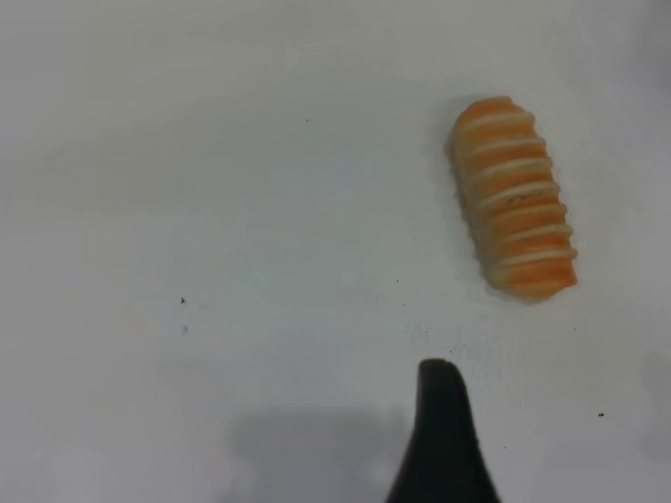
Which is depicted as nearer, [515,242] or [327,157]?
[515,242]

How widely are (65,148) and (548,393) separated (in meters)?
0.389

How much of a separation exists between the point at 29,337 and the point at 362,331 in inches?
9.02

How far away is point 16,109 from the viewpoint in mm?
487

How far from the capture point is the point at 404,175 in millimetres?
479

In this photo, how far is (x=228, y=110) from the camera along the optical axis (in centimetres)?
48.9

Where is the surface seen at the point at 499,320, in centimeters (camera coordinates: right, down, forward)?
(11.0, 4.3, 45.3)

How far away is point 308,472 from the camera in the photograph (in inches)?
16.80

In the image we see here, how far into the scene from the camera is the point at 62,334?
0.447 meters

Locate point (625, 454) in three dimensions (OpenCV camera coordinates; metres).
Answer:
(0.188, 0.130, 0.431)

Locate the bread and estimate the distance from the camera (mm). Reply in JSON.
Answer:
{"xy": [514, 199], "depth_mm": 432}

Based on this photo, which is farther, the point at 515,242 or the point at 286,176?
the point at 286,176

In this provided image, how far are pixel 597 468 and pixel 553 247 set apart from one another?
0.490 ft

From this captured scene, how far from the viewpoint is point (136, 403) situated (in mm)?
437

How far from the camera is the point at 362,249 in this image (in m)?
0.465

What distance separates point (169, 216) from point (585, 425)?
1.065 ft

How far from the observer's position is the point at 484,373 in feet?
1.456
